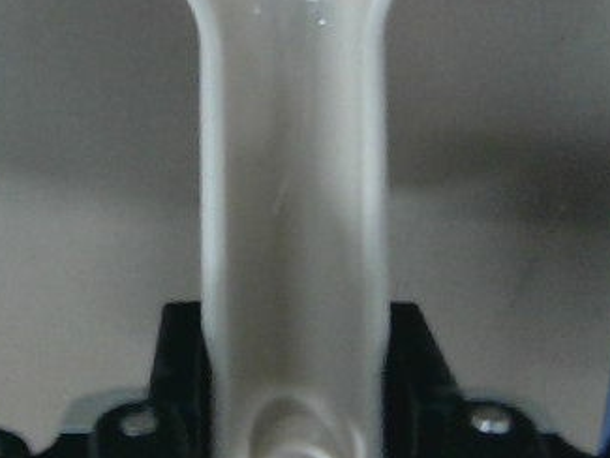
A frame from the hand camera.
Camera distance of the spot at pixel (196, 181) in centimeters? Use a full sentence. The spot at pixel (196, 181) has a depth from the camera of 21.9 centimetres.
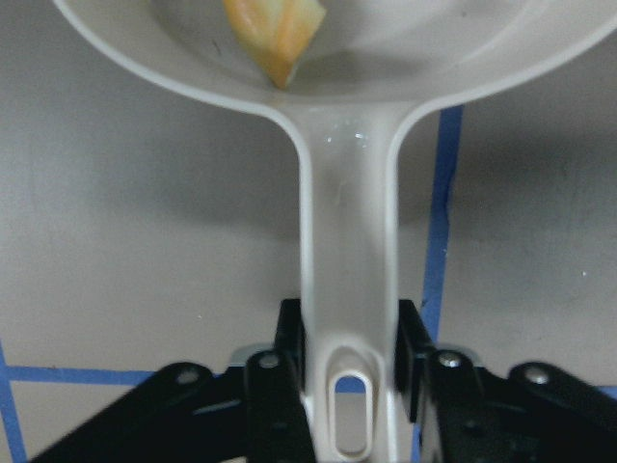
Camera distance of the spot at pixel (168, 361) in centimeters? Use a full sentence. The spot at pixel (168, 361) has a depth from the camera of 23.5 centimetres.
